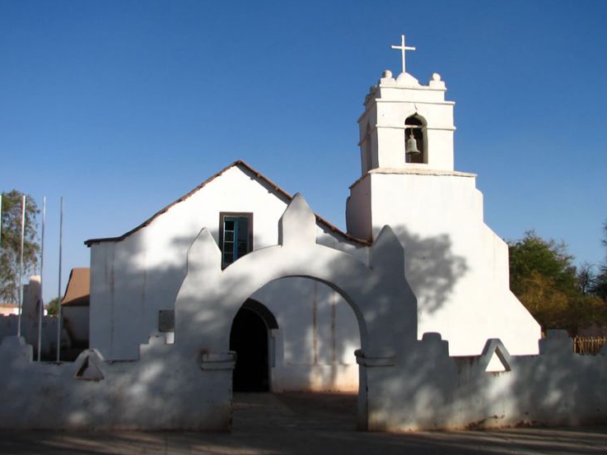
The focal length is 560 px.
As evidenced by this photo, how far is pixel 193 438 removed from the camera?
779 cm

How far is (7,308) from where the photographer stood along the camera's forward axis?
1519 inches

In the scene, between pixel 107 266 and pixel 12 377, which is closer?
pixel 12 377

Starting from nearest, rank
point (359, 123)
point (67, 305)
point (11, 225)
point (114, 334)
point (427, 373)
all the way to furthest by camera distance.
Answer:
1. point (427, 373)
2. point (114, 334)
3. point (359, 123)
4. point (67, 305)
5. point (11, 225)

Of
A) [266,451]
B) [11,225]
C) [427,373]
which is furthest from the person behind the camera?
[11,225]

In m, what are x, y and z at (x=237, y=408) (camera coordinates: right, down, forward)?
(-1.35, 3.73, 11.51)

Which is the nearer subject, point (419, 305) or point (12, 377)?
point (12, 377)

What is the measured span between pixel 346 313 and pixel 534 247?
27.1m

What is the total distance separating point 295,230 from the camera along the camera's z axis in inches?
343

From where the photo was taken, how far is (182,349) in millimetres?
8261

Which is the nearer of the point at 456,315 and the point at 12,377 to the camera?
the point at 12,377

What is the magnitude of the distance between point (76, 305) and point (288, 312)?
1421 cm

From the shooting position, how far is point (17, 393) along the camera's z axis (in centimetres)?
821

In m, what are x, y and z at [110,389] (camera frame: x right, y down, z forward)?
(-2.80, 2.36, 8.14)

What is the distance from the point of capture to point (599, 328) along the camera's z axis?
2214 centimetres

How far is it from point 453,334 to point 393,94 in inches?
280

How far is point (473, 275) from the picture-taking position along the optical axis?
15.8m

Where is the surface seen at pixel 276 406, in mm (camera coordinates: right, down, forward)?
(-574, 3802, 11840)

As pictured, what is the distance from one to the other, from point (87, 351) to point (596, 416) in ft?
26.9

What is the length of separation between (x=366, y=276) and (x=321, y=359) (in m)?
6.41

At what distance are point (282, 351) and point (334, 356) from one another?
1.40m

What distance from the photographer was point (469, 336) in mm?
15421

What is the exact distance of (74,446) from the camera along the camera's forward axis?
289 inches
